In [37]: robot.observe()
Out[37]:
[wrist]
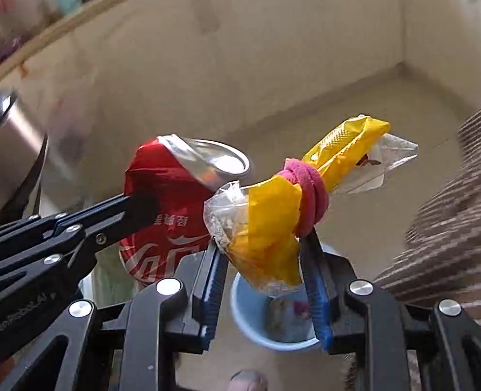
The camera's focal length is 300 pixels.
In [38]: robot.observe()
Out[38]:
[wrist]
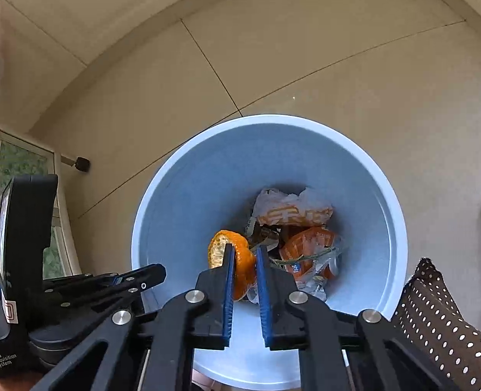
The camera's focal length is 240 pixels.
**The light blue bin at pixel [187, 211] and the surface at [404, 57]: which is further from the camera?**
surface at [404, 57]

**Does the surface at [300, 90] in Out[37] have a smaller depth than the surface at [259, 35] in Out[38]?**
No.

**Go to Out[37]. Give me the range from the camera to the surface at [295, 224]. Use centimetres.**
10

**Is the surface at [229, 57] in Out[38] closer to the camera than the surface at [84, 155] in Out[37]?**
Yes.

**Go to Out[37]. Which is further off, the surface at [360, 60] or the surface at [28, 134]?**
surface at [360, 60]

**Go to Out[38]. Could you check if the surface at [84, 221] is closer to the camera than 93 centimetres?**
Yes.

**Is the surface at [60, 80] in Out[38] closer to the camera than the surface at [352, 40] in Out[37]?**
Yes.

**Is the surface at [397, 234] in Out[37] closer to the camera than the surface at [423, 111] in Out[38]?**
No.

